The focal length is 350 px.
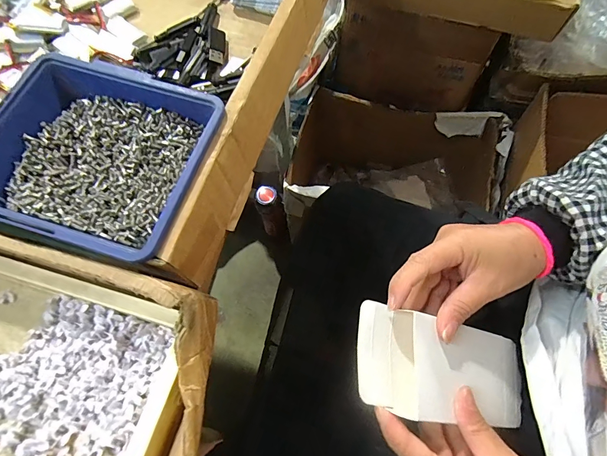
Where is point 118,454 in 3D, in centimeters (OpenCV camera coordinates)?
(-10.2, 12.5, 19.5)

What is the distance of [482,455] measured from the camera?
229mm

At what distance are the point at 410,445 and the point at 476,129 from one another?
75.3 cm

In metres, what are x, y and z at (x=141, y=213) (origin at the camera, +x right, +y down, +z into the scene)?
(-0.103, -0.009, 0.223)

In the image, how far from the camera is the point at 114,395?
8.05 inches

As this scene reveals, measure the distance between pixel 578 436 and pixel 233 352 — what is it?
80.0 centimetres

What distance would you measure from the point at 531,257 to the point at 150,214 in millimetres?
271

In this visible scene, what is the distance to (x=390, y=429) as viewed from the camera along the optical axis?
0.739ft

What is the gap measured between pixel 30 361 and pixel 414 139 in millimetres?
774

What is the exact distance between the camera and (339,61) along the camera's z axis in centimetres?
80.2

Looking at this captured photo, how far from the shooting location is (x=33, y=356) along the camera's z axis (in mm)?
217

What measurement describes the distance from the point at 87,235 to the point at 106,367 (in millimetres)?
80

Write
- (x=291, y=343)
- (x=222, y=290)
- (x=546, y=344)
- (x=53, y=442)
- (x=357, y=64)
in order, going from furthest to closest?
(x=222, y=290) → (x=357, y=64) → (x=291, y=343) → (x=546, y=344) → (x=53, y=442)

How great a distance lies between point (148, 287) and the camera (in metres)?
0.191

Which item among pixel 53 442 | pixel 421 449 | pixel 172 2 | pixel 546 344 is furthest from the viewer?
pixel 172 2

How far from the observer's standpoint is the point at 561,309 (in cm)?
31.0

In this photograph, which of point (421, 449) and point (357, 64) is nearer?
point (421, 449)

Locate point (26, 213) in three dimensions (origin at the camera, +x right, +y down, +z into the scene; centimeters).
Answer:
(-17.1, -0.9, 21.7)

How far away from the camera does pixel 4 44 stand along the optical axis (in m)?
0.308

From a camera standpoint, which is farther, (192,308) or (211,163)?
(211,163)

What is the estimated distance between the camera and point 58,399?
0.666 ft

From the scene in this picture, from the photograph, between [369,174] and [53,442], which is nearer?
[53,442]

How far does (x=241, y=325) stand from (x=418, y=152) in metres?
0.649
